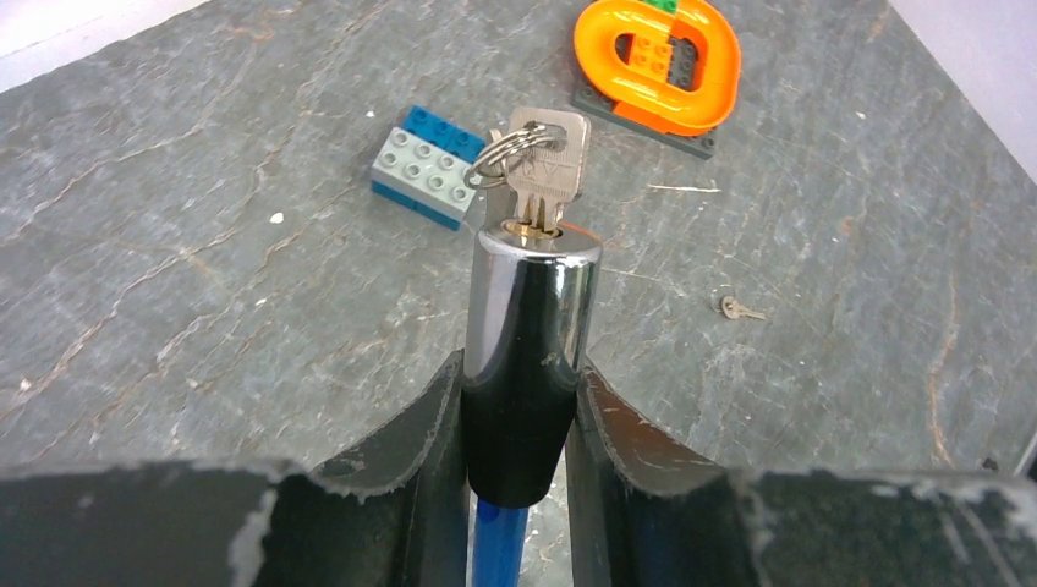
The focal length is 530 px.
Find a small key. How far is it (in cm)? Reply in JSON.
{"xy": [546, 177], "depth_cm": 10.2}
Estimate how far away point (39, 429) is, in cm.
28.1
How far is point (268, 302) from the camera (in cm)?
32.7
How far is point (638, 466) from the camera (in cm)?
7.3
